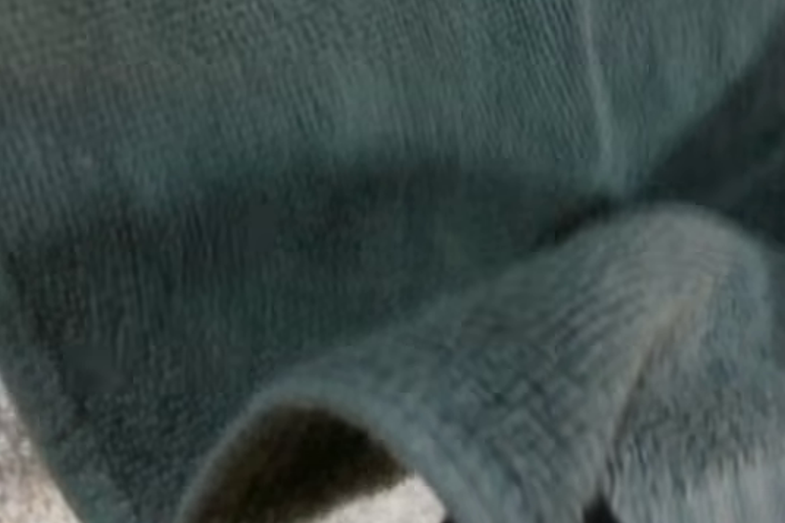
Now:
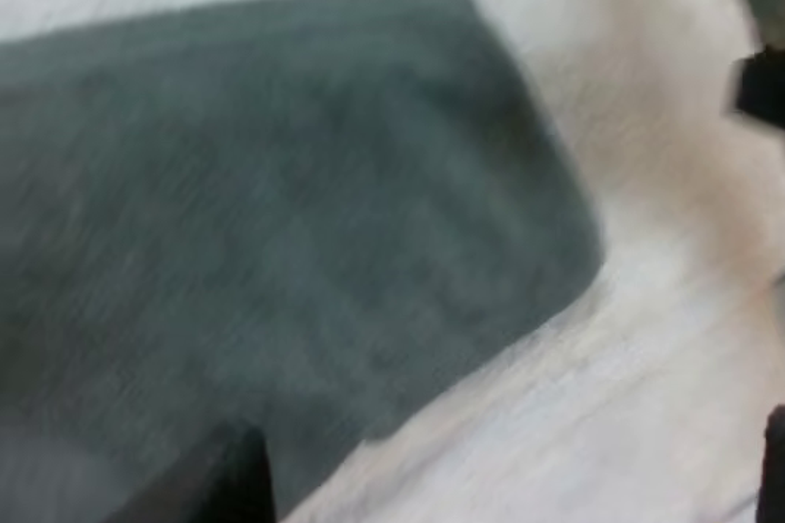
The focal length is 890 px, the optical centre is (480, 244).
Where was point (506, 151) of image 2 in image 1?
out of view
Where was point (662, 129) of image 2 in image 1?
out of view
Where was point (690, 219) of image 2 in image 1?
out of view
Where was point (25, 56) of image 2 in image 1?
out of view
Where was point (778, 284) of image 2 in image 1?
out of view
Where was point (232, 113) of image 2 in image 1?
out of view
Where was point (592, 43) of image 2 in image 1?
out of view
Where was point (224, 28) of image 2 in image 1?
out of view
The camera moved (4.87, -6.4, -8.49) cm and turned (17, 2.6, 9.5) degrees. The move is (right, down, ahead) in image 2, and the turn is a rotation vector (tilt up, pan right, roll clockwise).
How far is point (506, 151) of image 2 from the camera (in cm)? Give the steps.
Match in image 1: out of view, so can't triangulate
Depth by eye ≈ 38.8 cm
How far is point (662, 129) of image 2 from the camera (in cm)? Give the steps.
Match in image 1: out of view, so can't triangulate
Depth by eye ≈ 49.5 cm
